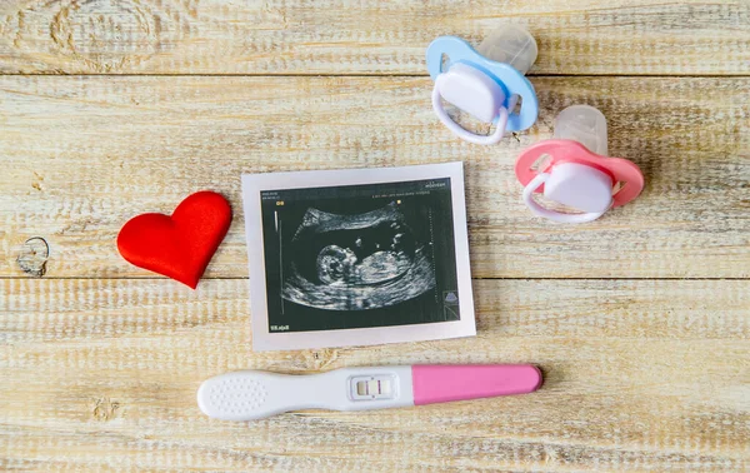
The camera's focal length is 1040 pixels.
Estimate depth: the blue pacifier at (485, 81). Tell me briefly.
Approximately 36 centimetres.
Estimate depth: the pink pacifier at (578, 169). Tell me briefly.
Approximately 35 centimetres.
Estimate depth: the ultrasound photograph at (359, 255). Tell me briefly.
Approximately 38 centimetres.
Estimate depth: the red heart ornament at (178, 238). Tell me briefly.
Approximately 38 centimetres.
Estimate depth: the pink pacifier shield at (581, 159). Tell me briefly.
Approximately 35 centimetres.
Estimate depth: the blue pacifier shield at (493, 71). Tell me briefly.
Approximately 36 centimetres.
